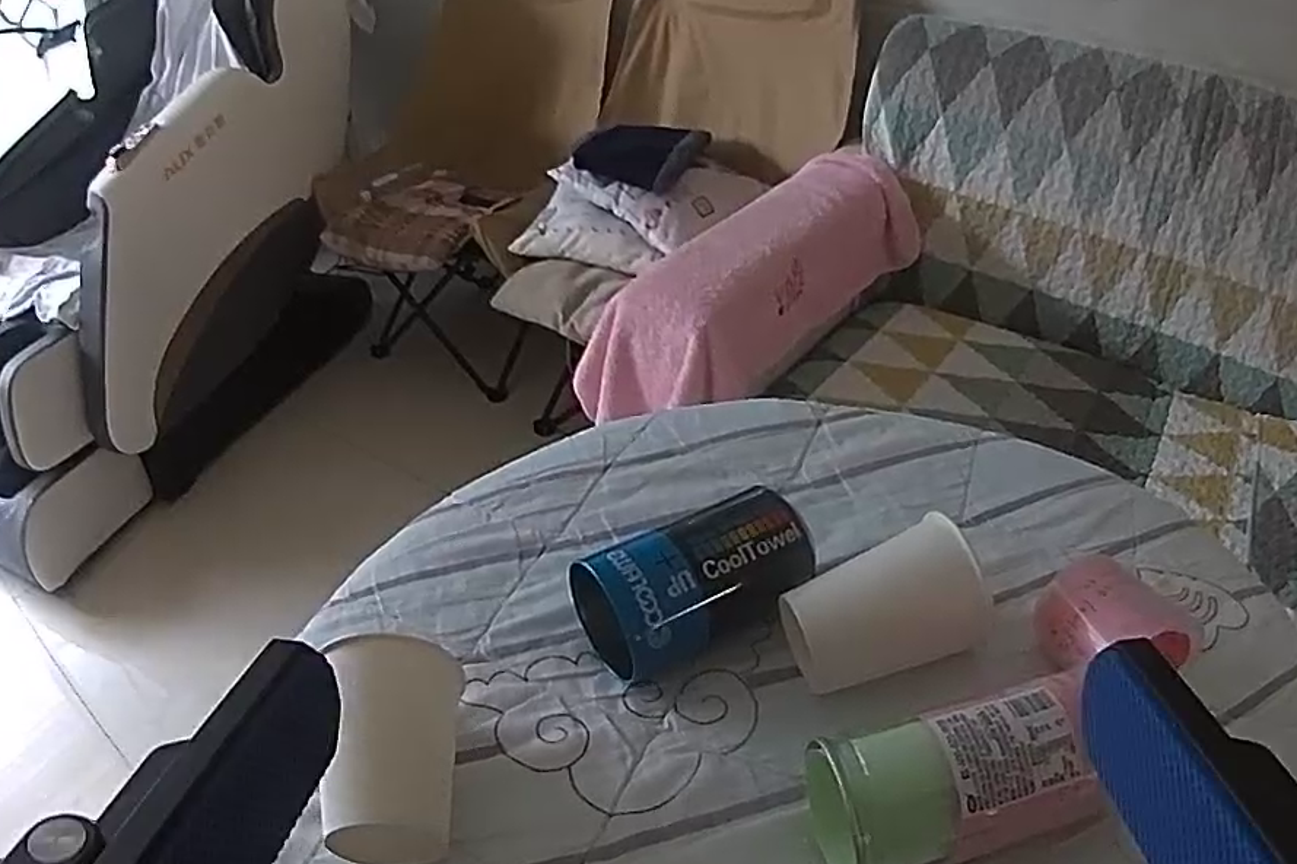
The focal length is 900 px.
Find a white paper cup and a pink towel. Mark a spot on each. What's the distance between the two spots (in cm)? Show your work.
White paper cup: pixel (906, 602), depth ≈ 39.6 cm
Pink towel: pixel (752, 292), depth ≈ 112.2 cm
Difference in the image plane ≈ 21.9 cm
Depth difference = 112.2 - 39.6 = 72.6 cm
Straight-line distance = √(difference in the image plane² + depth difference²) = √(21.9² + 72.6²) = 75.8 cm
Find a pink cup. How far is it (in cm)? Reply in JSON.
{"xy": [1100, 602], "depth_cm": 38.5}
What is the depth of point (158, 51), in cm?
180.2
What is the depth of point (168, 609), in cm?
137.3
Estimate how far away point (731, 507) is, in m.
0.442
